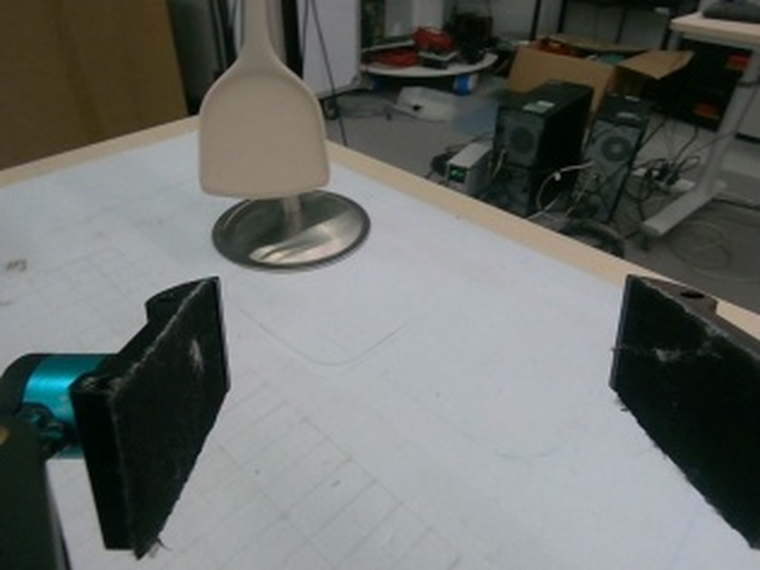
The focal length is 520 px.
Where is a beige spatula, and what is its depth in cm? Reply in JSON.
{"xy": [265, 162], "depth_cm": 43.8}
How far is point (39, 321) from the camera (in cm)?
39.1
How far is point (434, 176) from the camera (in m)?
2.104
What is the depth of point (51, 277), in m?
0.436
